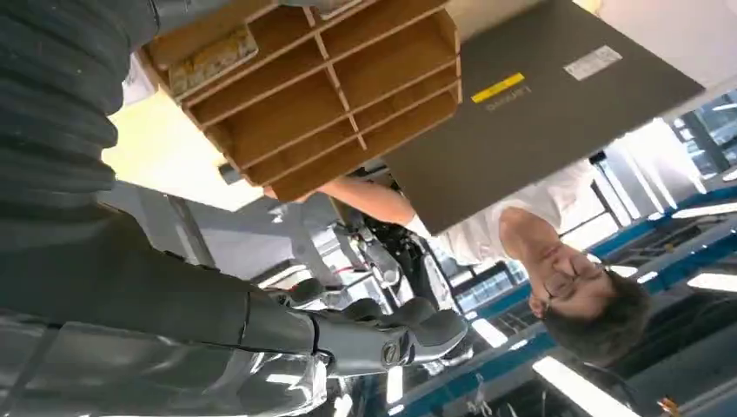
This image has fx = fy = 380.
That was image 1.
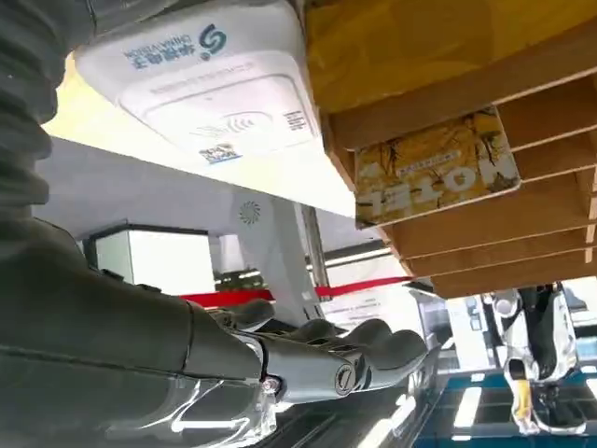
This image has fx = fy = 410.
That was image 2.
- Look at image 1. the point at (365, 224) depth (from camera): 2.22 metres.
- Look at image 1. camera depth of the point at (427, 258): 2.28 metres.
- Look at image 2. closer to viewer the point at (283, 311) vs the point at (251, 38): The point at (251, 38).
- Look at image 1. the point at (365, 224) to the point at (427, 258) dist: 0.43 metres.
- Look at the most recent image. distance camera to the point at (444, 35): 0.15 metres.
